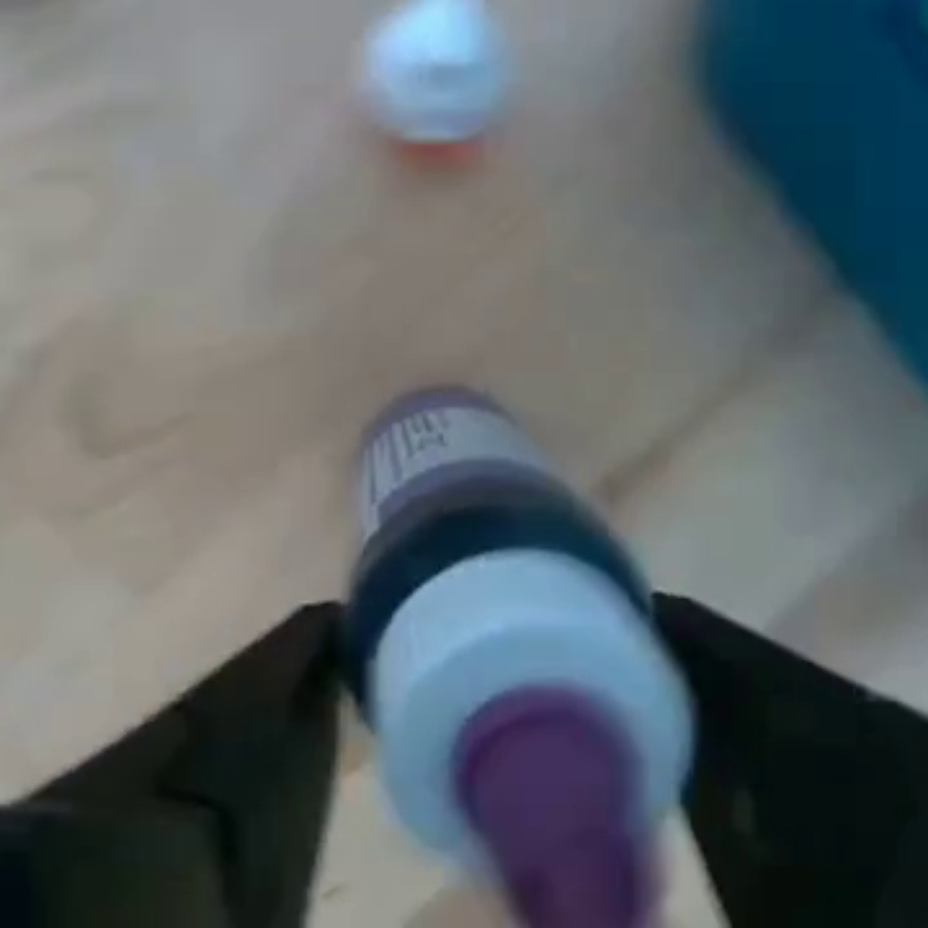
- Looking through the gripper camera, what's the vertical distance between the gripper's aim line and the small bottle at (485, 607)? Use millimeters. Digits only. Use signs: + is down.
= -21
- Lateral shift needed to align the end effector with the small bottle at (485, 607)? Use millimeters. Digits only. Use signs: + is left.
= 3
